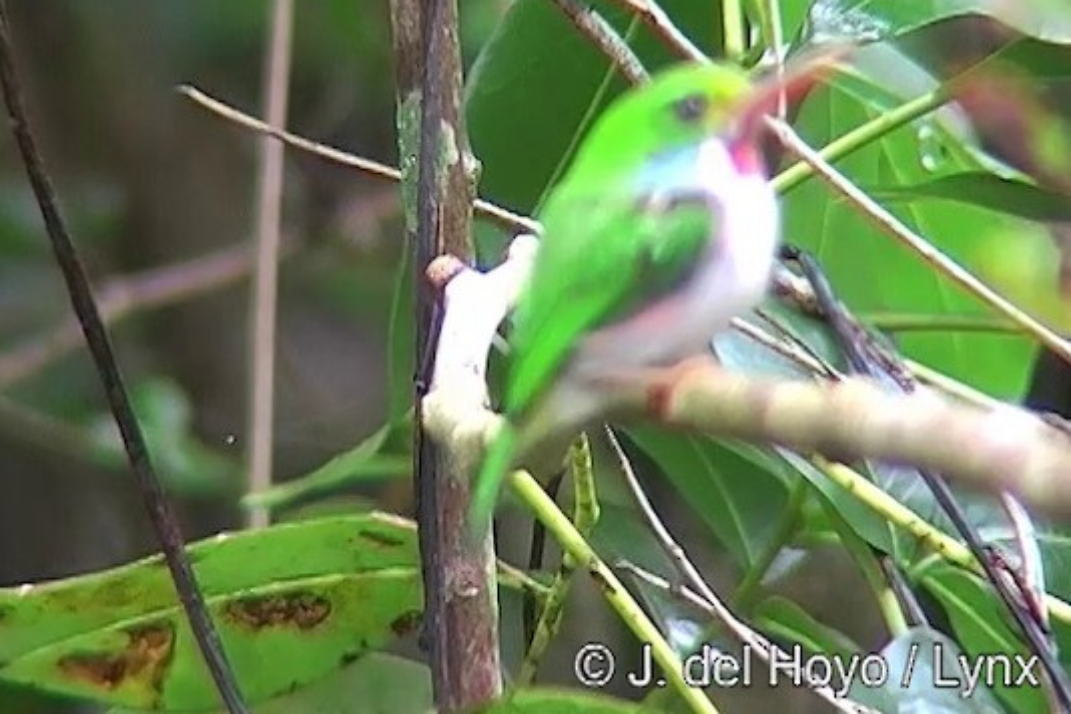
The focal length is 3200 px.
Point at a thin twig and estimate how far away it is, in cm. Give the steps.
Location: (343, 157)
Edge pixels: (179, 89), (540, 229)
Span in the image = sqrt((540 - 179)^2 + (229 - 89)^2) = 387 px
Real span: about 7.4 cm
Distance from the camera = focal length * real span / span in the image = 3200 * 7.4 / 387 = 61.2 cm
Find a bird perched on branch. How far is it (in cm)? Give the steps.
Location: (642, 247)
Edge pixels: (474, 524), (819, 51)
Span in the image = sqrt((819 - 474)^2 + (524 - 51)^2) = 585 px
Real span: about 9.4 cm
Distance from the camera = focal length * real span / span in the image = 3200 * 9.4 / 585 = 51.4 cm
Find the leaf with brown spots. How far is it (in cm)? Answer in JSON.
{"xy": [151, 638], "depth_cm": 64.9}
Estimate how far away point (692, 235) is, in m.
0.515
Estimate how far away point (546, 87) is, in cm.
73.1
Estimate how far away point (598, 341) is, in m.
0.514
